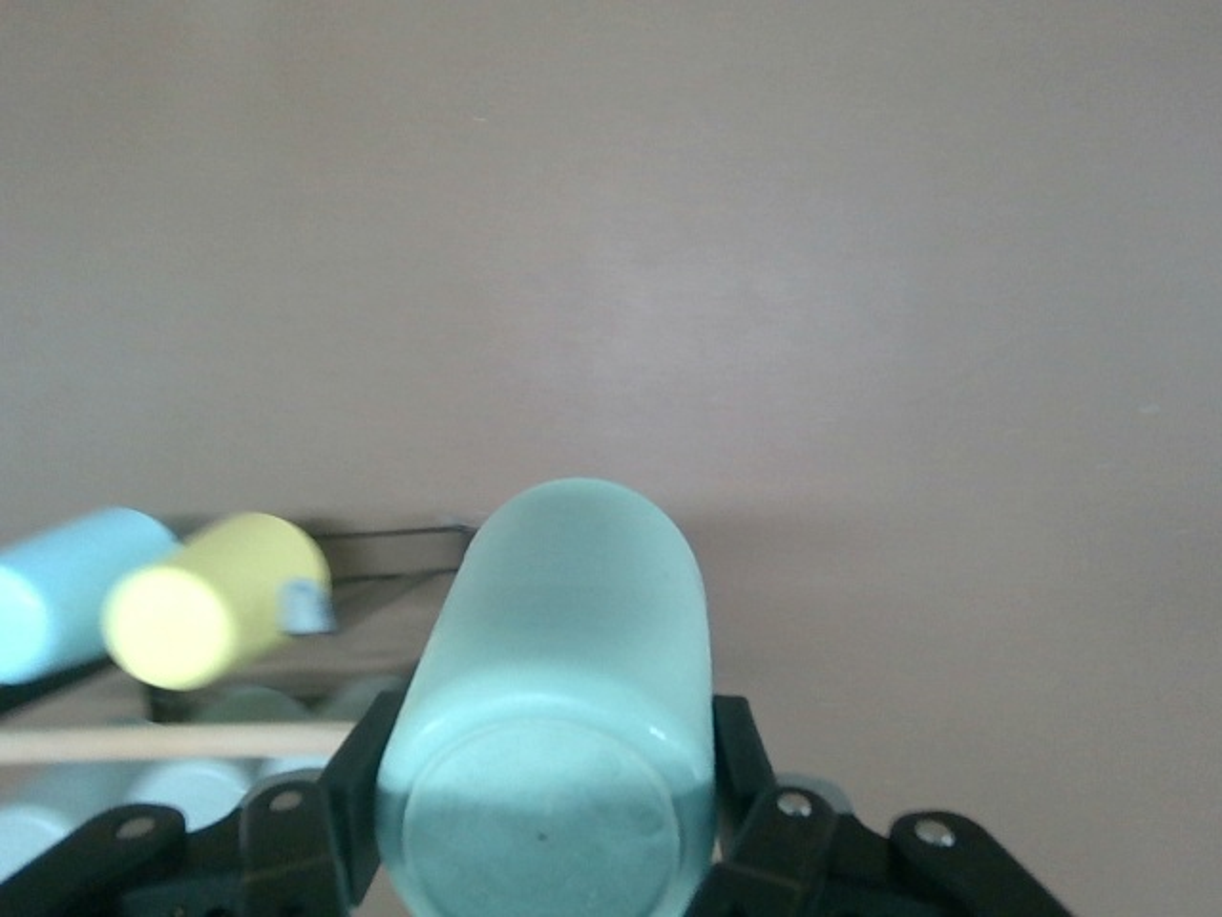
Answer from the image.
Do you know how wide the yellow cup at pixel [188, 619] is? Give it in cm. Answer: I'd say 6.0 cm.
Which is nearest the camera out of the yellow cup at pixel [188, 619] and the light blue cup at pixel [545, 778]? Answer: The light blue cup, it seems.
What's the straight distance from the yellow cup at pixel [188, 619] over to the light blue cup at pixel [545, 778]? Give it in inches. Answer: Somewhere around 10.6 in.
